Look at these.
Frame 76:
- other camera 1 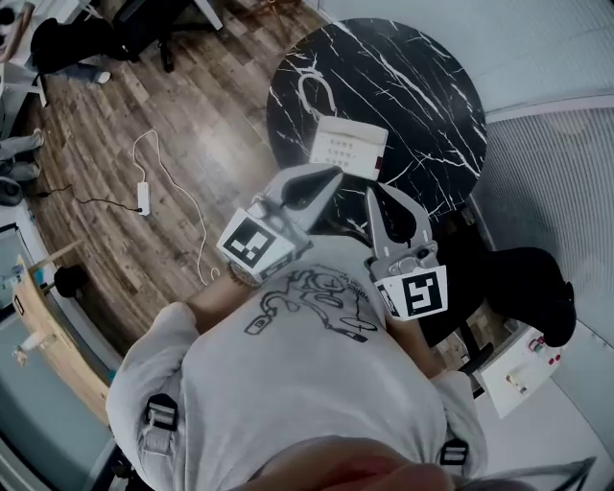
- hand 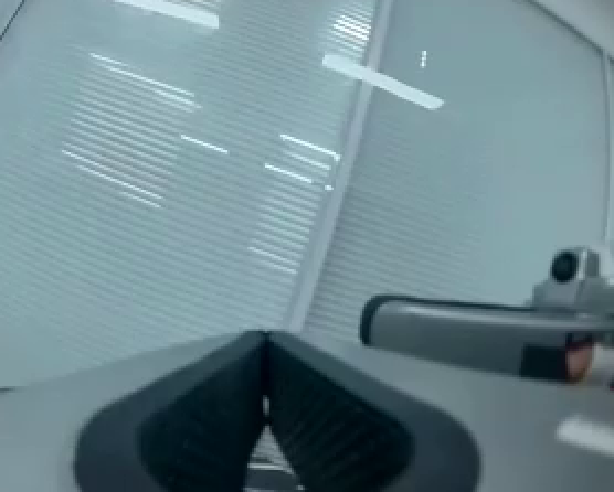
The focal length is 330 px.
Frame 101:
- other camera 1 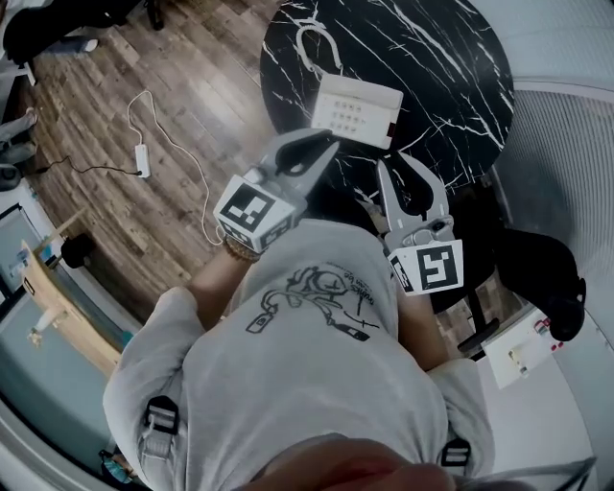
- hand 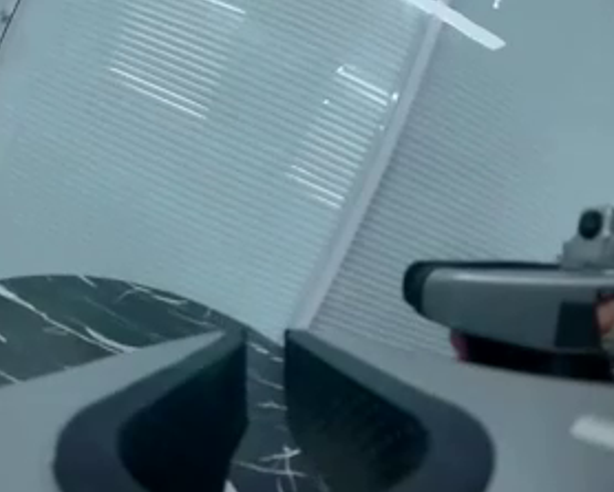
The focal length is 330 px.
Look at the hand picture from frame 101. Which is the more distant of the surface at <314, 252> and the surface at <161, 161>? surface at <314, 252>
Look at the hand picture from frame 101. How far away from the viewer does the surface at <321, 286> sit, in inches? 36.7
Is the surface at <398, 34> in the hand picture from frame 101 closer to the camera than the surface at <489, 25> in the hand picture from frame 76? yes
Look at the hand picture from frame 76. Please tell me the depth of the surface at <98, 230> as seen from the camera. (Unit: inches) 30.5
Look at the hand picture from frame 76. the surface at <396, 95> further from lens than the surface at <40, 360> yes
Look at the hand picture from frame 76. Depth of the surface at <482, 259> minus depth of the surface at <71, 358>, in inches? 12.0
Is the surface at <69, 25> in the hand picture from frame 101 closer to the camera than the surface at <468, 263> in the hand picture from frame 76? yes
